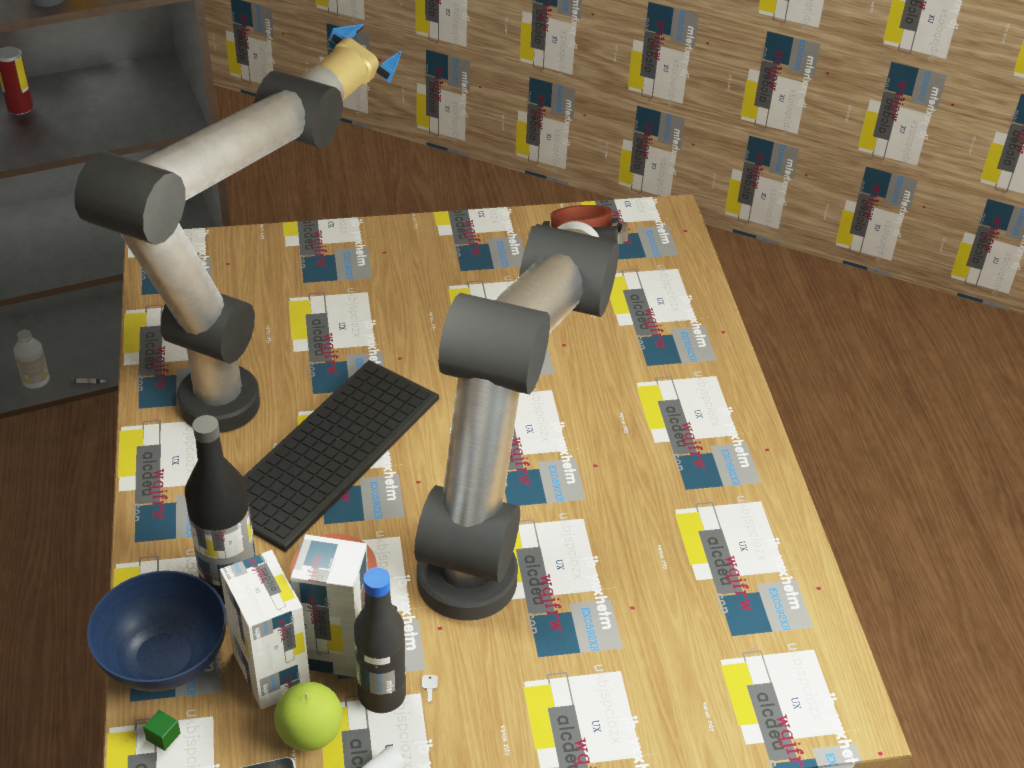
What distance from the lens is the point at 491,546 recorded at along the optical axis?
1.897m

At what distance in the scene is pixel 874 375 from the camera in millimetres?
3601

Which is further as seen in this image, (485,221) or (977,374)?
(977,374)

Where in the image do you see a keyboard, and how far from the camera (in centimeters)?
(331, 451), 216.2 centimeters

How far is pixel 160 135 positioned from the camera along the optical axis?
308.7 centimetres

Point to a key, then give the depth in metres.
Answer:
(429,685), 1.901 metres

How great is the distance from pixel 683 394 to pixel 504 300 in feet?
1.720

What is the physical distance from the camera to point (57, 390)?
345.0cm

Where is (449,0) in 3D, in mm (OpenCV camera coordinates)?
(-159, -976, 3857)

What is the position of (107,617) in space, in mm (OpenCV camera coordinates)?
(-510, 295, 1912)

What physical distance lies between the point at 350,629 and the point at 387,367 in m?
0.573

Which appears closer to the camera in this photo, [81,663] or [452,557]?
[452,557]

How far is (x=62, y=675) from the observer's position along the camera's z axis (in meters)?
2.925

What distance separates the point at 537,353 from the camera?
5.990 ft

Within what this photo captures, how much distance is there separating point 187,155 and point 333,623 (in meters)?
0.613

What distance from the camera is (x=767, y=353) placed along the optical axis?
364.3 centimetres

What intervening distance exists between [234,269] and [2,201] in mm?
1183

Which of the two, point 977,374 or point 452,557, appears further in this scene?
point 977,374

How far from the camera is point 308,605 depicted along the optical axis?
5.968ft
